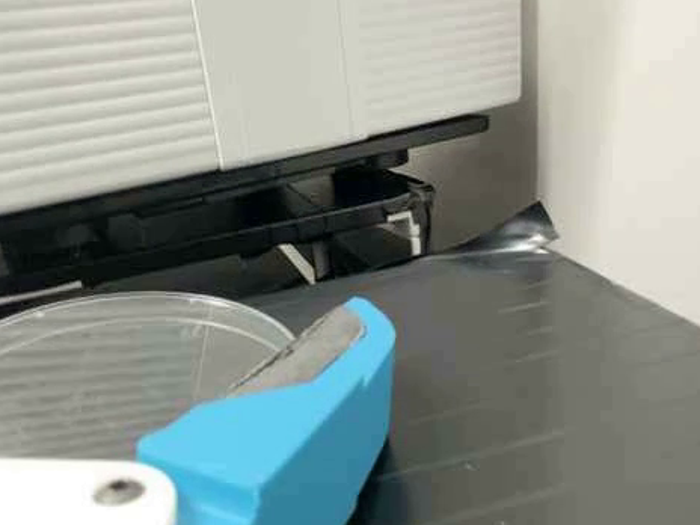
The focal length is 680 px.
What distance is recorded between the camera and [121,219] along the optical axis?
15.11 inches

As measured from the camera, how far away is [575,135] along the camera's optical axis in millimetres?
408

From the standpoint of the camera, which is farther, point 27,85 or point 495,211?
point 495,211

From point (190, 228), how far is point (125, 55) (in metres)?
0.11

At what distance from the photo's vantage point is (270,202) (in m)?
0.39

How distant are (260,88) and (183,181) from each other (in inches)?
2.27

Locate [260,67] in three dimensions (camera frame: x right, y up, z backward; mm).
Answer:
(-41, 89, -308)

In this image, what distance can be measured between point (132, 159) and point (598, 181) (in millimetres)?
265

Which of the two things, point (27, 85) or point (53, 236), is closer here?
point (27, 85)

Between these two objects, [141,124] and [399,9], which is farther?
[399,9]

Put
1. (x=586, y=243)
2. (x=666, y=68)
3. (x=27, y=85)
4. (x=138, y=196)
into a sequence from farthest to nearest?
(x=586, y=243) → (x=666, y=68) → (x=138, y=196) → (x=27, y=85)

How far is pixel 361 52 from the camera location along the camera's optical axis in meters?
0.33

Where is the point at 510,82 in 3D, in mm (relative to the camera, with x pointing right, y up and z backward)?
(88, 99, -374)

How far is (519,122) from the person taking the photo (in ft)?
1.45

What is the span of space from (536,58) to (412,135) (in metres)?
0.11

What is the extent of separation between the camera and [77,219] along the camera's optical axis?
301 millimetres

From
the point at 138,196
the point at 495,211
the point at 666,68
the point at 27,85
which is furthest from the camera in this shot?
the point at 495,211

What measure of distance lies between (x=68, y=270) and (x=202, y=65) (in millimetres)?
131

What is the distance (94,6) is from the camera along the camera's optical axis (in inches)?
10.64

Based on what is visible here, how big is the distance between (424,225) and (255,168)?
114 millimetres

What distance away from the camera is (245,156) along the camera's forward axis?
316mm

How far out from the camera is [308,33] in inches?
12.31

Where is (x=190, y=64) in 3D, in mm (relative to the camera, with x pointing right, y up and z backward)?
(-69, 86, -294)
